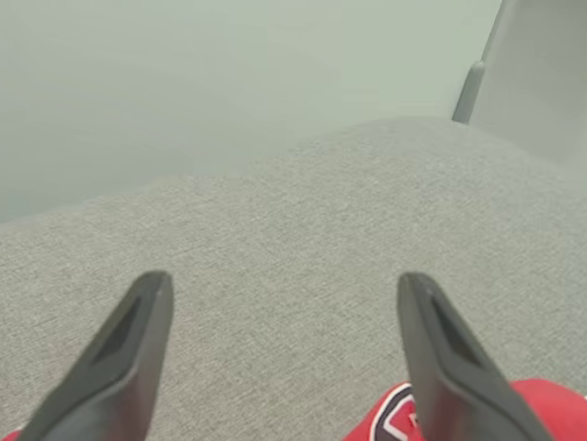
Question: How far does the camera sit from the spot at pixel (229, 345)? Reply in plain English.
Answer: The spot at pixel (229, 345) sits 252 millimetres from the camera.

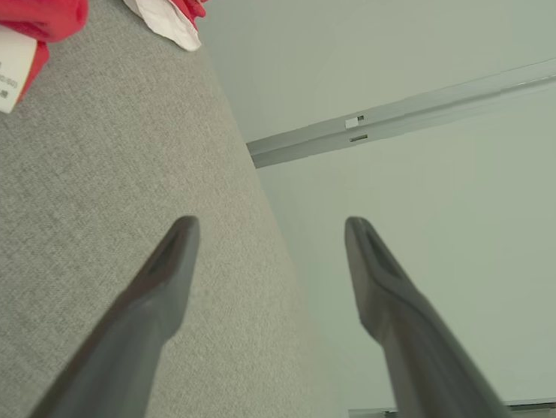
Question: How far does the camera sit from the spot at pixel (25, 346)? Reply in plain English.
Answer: The spot at pixel (25, 346) sits 129 millimetres from the camera.

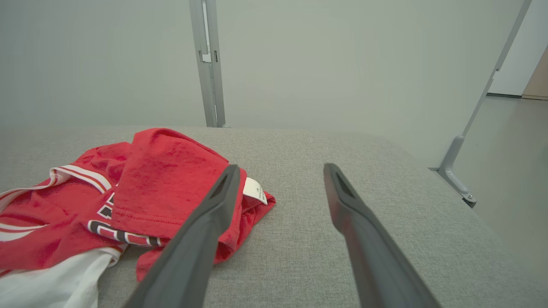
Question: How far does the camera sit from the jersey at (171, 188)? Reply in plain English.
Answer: The jersey at (171, 188) sits 205 millimetres from the camera.

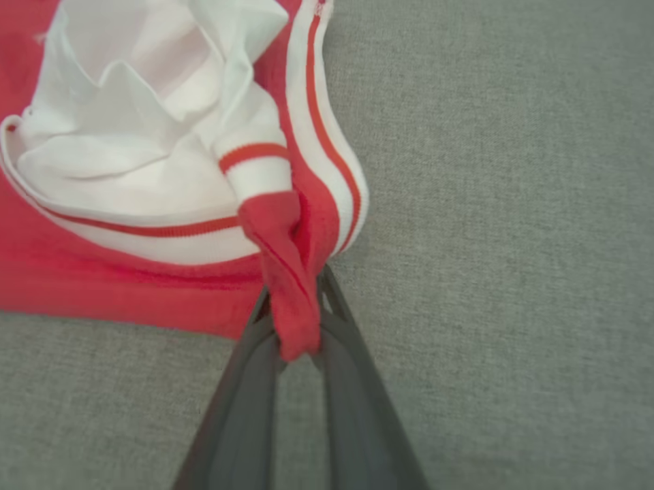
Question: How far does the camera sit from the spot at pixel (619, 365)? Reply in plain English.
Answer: The spot at pixel (619, 365) sits 124 millimetres from the camera.

